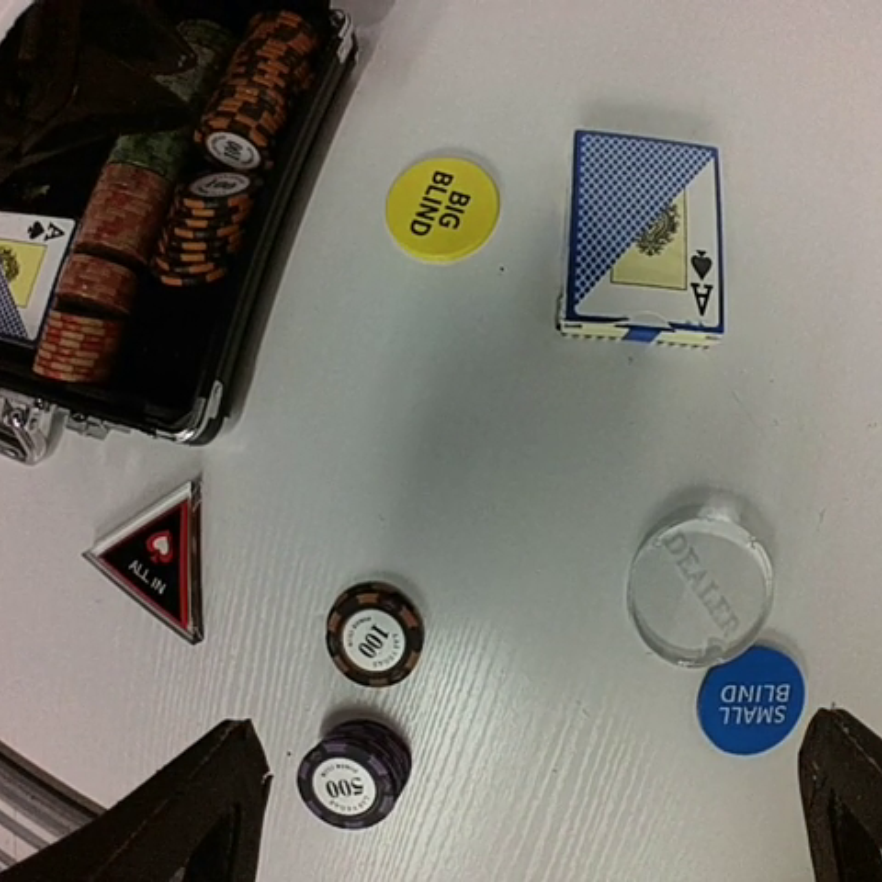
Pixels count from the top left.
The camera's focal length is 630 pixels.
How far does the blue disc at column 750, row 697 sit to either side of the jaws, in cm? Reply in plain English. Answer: The TCP must translate sideways to align with the blue disc at column 750, row 697, by 9.5 cm to the right.
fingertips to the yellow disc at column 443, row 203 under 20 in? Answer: Yes.
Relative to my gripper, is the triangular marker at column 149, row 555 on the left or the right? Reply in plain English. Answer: Aligning the TCP with the triangular marker at column 149, row 555 requires a shift to the left.
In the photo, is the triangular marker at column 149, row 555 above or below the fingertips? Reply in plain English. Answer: The triangular marker at column 149, row 555 appears above the fingertips in the photo.
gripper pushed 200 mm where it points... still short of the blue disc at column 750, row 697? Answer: No.
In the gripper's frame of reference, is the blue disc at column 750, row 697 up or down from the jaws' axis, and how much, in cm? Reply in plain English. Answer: The gripper's vertical error to the blue disc at column 750, row 697, expressed in its own frame, is 12.0 cm down.
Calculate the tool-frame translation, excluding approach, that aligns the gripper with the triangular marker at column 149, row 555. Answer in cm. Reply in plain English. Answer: Aligning the claw with the triangular marker at column 149, row 555 in the end effector's frame takes 16.6 cm to the left and 6.2 cm down.
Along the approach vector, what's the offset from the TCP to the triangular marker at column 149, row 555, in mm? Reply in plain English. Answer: Ignoring sideways offset, the triangular marker at column 149, row 555 is ahead of the fingertips along the tool axis by 133 mm.
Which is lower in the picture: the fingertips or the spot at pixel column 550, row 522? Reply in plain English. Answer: The fingertips are lower in the picture.
